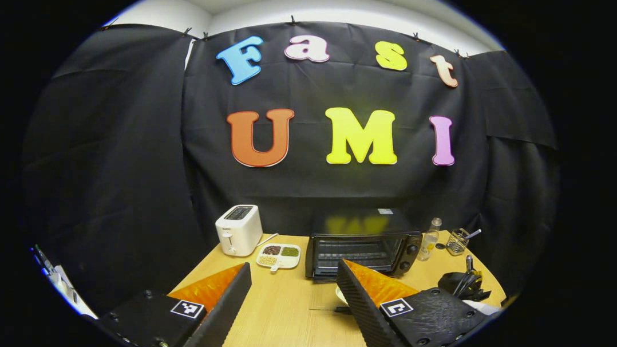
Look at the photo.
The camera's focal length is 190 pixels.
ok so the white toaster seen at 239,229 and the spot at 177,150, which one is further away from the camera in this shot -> spot at 177,150
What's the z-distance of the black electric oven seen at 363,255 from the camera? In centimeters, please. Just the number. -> 52.5
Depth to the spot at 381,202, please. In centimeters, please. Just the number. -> 78.9
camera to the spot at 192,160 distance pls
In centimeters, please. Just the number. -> 74.5
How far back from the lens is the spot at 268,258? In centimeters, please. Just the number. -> 55.3
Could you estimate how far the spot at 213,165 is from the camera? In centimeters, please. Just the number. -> 76.1
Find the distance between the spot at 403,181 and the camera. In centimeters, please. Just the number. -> 77.6
